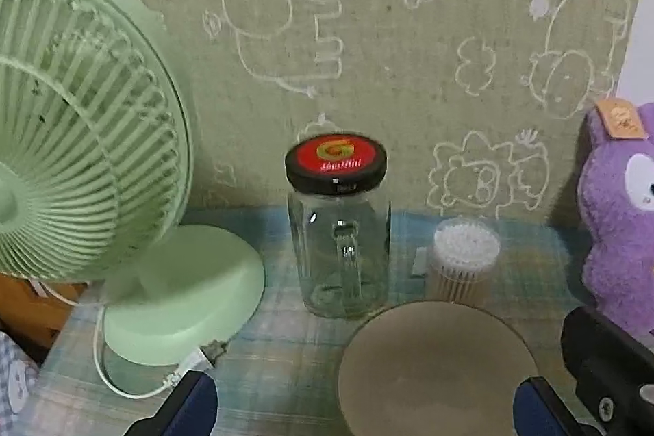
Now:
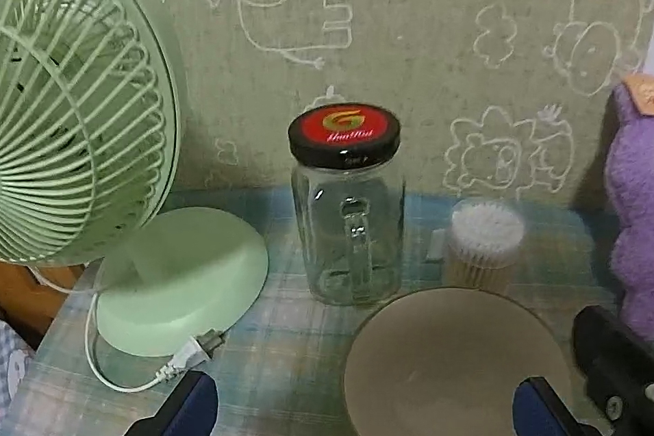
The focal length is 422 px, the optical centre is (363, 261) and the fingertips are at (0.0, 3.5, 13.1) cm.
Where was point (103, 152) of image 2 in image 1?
[125, 183]
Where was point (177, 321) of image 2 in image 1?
[181, 332]
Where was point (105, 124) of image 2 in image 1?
[127, 158]
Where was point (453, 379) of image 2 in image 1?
[437, 383]
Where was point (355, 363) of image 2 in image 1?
[347, 369]
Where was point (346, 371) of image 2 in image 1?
[340, 377]
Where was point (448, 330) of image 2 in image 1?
[431, 339]
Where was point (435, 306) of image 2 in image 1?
[419, 318]
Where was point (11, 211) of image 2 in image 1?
[38, 234]
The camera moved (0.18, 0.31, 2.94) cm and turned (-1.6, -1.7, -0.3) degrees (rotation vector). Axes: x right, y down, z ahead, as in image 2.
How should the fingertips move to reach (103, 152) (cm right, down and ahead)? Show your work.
In image 1: (125, 183)
Lens distortion: too large to triangulate
Estimated depth ≈ 15.1 cm
Right of the camera ≈ -11.1 cm
Down from the camera ≈ -4.6 cm
Offset = (right, down, depth) - fingertips = (-11.1, -4.6, 15.1) - (0.0, 3.5, 13.1) = (-11.1, -8.1, 2.0) cm
Is that point where the fingertips would close? no
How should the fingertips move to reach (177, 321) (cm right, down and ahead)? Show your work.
In image 1: (181, 332)
Lens distortion: significant, but it mostly cancels in the depth
Without the rotation = (181, 332) rotated by (1.6, 1.7, 0.3) degrees = (196, 318)
Shift in x = 196 - 177 = 19 px
Pixels from centre = 196 - 363 = -167 px
Depth = (focal length × move right - pixels from centre × move ahead) / shift = (422 × 0.18 - (-167) × 2.94) / 19 = (75.96 - (-490.98)) / 19 = 566.94 / 19 = 29.8 cm
Right of the camera ≈ -14.2 cm
Down from the camera ≈ 4.6 cm
Offset = (right, down, depth) - fingertips = (-14.2, 4.6, 29.8) - (0.0, 3.5, 13.1) = (-14.2, 1.1, 16.7) cm
Is that point where the fingertips would close? no
